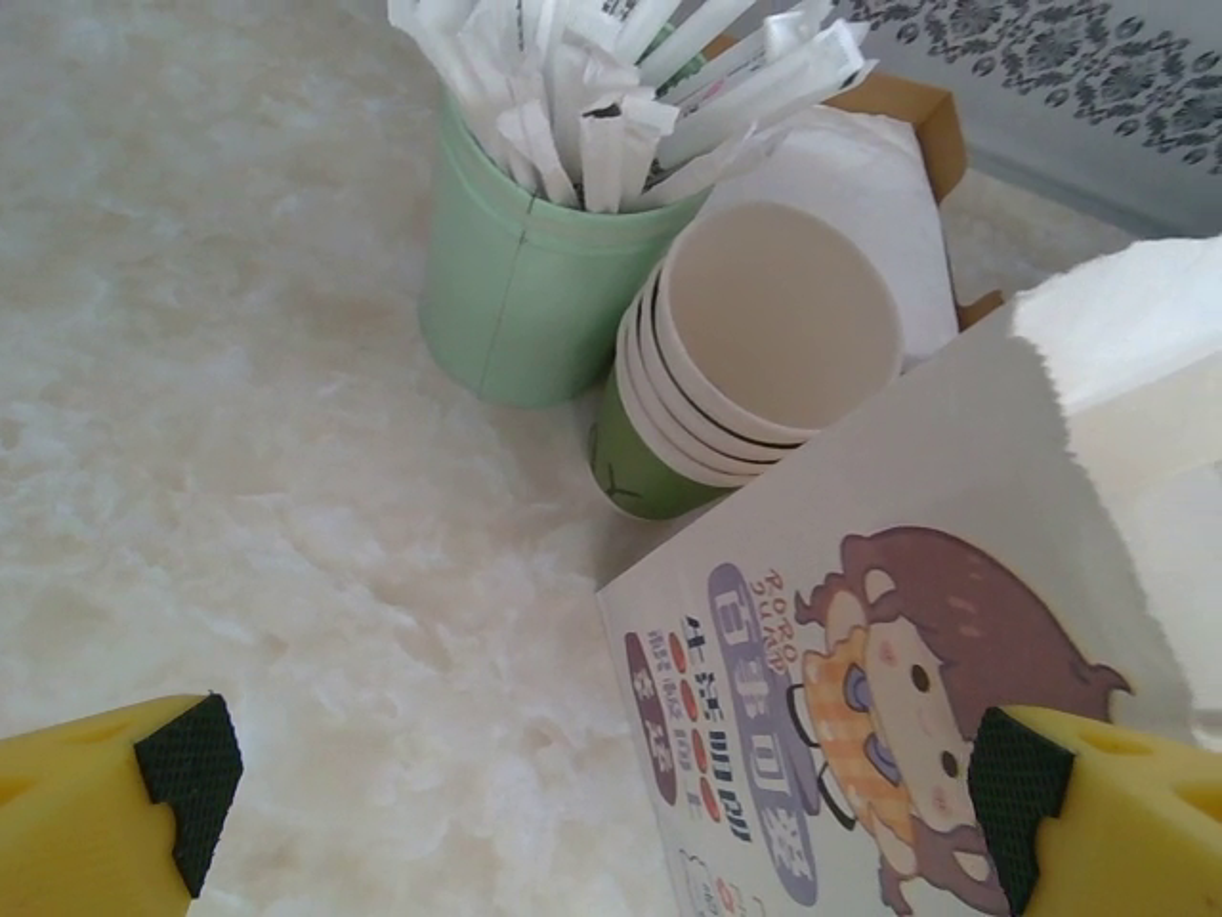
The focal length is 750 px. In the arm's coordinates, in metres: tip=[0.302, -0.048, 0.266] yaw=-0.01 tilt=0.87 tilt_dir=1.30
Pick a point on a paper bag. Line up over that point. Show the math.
Paper bag: pixel (936, 568)
Where the gripper would land: (431, 755)
Error right in the image: about 0.071 m
Error up in the image: about 0.032 m
Image right, in the arm's axes = (cos(yaw), sin(yaw)) = (cos(-0.01), sin(-0.01)) = (1.000, -0.010)
Image up, in the arm's axes = (-sin(yaw), cos(yaw)) = (0.010, 1.000)
Move = error right * image right + error up * image up = 0.071 * (1.000, -0.010) + 0.032 * (0.010, 1.000) = (0.071, 0.031) m
Goal = tip + move = (0.302, -0.048) + (0.071, 0.031) = (0.373, -0.017) m
Length of the move = sqrt(0.071^2 + 0.031^2) = 0.077 m
Lined up before moving (within 0.02 m)? 0.077 >= 0.02, so no
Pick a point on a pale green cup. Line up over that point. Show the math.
Pale green cup: pixel (531, 281)
Where the gripper would land: (431, 755)
Error right in the image: about 0.013 m
Error up in the image: about 0.163 m
Image right, in the arm's axes = (cos(yaw), sin(yaw)) = (cos(-0.01), sin(-0.01)) = (1.000, -0.010)
Image up, in the arm's axes = (-sin(yaw), cos(yaw)) = (0.010, 1.000)
Move = error right * image right + error up * image up = 0.013 * (1.000, -0.010) + 0.163 * (0.010, 1.000) = (0.015, 0.163) m
Goal = tip + move = (0.302, -0.048) + (0.015, 0.163) = (0.317, 0.115) m
Length of the move = sqrt(0.015^2 + 0.163^2) = 0.164 m
Lined up before moving (within 0.02 m)? 0.164 >= 0.02, so no
